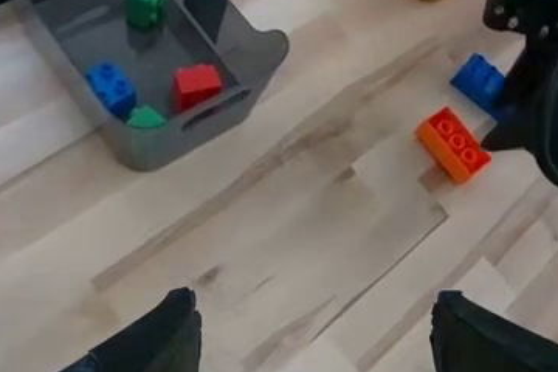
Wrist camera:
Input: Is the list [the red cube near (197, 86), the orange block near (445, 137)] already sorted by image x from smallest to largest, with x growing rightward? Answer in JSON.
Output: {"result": "yes"}
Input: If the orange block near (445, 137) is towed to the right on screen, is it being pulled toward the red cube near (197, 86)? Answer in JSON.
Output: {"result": "no"}
